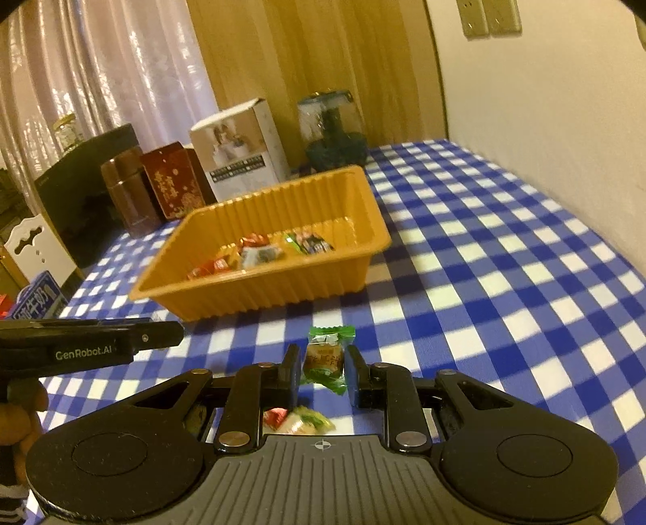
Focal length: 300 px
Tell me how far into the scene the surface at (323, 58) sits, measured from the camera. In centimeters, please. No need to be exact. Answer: 52 centimeters
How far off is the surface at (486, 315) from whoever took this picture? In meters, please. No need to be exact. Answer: 0.24 meters
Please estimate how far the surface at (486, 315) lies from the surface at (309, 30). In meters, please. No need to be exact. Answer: 0.63 meters
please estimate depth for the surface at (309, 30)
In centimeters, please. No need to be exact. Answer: 48 centimeters
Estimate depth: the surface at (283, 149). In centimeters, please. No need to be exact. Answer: 62 centimeters
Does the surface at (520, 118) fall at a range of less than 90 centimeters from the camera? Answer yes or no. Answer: Yes
